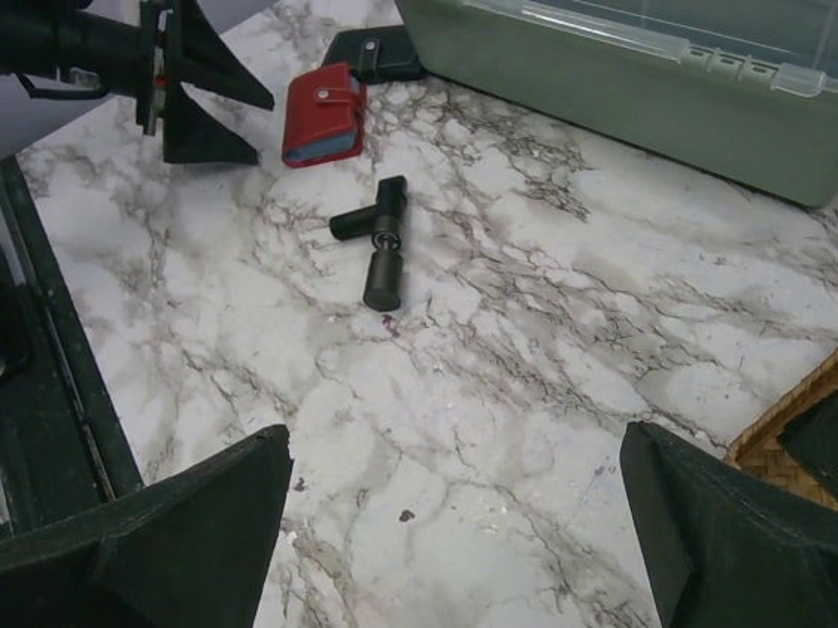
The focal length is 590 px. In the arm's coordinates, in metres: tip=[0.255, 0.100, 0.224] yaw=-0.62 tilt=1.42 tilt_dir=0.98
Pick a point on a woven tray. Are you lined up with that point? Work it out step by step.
Woven tray: at (780, 469)
Going straight down, the gripper lands at: (536, 591)
Error right in the picture: about 0.145 m
Error up in the picture: about 0.059 m
Picture right, in the arm's axes = (cos(yaw), sin(yaw)) = (cos(-0.62), sin(-0.62)) = (0.814, -0.581)
Picture up, in the arm's axes = (-sin(yaw), cos(yaw)) = (0.581, 0.814)
Move = error right * picture right + error up * picture up = 0.145 * (0.814, -0.581) + 0.059 * (0.581, 0.814) = (0.152, -0.036) m
Goal = tip + move = (0.255, 0.100) + (0.152, -0.036) = (0.407, 0.064) m
Distance to move = sqrt(0.152^2 + (-0.036)^2) = 0.156 m
Lined up (within 0.02 m)? 0.156 >= 0.02, so no
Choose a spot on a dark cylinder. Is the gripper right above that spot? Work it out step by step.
Dark cylinder: at (382, 287)
Going straight down, the gripper lands at: (536, 591)
Error right in the picture: about -0.098 m
Error up in the picture: about 0.208 m
Picture right, in the arm's axes = (cos(yaw), sin(yaw)) = (cos(-0.62), sin(-0.62)) = (0.814, -0.581)
Picture up, in the arm's axes = (-sin(yaw), cos(yaw)) = (0.581, 0.814)
Move = error right * picture right + error up * picture up = -0.098 * (0.814, -0.581) + 0.208 * (0.581, 0.814) = (0.041, 0.226) m
Goal = tip + move = (0.255, 0.100) + (0.041, 0.226) = (0.296, 0.326) m
Distance to move = sqrt(0.041^2 + 0.226^2) = 0.230 m
Lined up (within 0.02 m)? 0.230 >= 0.02, so no
